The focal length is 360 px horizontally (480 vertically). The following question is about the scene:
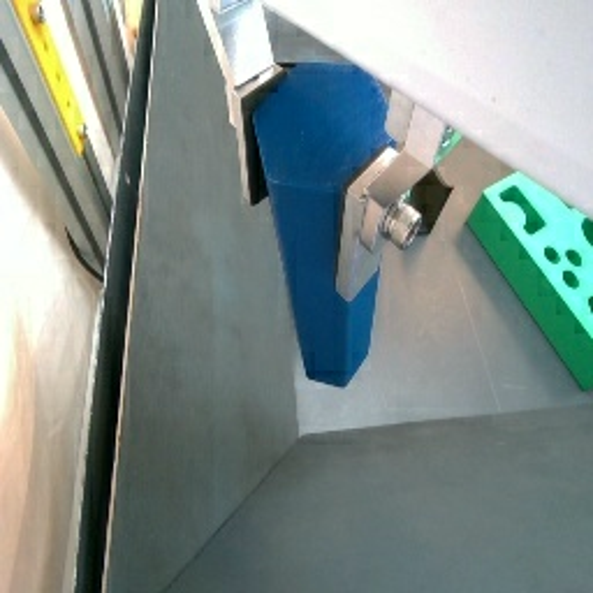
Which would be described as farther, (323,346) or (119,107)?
(119,107)

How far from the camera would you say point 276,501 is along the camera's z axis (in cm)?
30.4

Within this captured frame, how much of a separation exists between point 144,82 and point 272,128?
0.339m

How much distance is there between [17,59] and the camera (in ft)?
0.857

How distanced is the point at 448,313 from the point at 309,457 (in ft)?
0.827

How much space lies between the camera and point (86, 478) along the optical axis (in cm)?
23.3

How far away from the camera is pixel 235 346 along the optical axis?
35.4 centimetres

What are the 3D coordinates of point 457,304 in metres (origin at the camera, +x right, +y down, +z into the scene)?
(0.228, 0.008, 0.490)

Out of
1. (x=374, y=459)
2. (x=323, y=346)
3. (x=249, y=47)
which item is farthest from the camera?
(x=374, y=459)

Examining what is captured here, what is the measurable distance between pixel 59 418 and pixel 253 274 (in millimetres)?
234

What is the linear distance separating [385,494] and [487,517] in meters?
0.079

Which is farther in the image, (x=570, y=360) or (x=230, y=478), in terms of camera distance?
(x=570, y=360)

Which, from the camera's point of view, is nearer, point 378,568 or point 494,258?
point 378,568

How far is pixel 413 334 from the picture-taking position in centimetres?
46.5

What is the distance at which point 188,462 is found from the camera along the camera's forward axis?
0.277 metres

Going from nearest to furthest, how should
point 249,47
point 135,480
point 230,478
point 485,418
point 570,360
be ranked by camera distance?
point 249,47
point 135,480
point 230,478
point 485,418
point 570,360

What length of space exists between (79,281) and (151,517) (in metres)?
0.276

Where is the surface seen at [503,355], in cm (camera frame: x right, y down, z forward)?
(27.8, 5.8, 46.7)

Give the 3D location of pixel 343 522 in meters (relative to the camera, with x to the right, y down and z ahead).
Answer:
(0.043, 0.134, 0.283)

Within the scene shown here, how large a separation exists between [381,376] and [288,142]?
0.352m

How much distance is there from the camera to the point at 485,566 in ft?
0.811

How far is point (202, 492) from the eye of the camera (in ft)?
0.915

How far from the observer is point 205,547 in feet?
0.864
